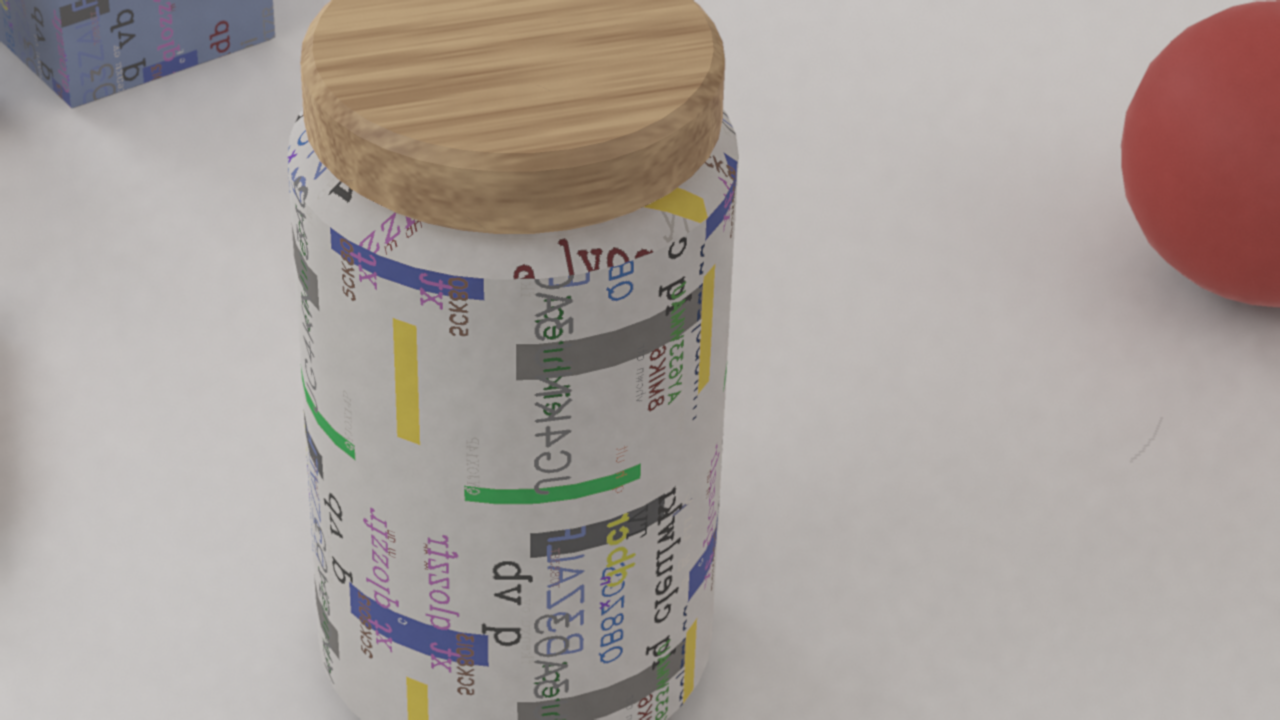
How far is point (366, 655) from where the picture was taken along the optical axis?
19.36 inches

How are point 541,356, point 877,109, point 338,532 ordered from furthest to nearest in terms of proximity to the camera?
point 877,109
point 338,532
point 541,356

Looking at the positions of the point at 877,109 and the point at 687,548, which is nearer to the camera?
the point at 687,548

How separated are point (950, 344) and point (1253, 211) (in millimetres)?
71

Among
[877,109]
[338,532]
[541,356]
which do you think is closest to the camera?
[541,356]

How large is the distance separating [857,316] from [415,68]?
19.7 centimetres

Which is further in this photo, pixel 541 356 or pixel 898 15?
pixel 898 15

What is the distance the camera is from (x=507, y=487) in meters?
0.454

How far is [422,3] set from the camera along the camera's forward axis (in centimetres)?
45.4

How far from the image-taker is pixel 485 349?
1.434 feet

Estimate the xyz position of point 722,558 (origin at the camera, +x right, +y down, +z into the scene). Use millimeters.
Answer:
(16, 39, 550)

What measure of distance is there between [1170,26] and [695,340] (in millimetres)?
298

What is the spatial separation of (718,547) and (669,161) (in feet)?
0.456

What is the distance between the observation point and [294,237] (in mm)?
458

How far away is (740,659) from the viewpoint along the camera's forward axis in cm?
52.8

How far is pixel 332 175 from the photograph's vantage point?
1.449 feet

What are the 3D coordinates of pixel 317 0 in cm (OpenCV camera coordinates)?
(-8.2, -9.2, 71.3)

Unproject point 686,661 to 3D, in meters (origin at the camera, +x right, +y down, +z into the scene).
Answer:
(0.008, 0.054, 0.503)

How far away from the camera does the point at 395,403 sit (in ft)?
1.475

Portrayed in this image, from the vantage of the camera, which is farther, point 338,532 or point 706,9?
point 706,9

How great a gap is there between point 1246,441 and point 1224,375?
0.87 inches

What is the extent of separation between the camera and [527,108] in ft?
1.410

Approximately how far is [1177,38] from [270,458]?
0.708ft
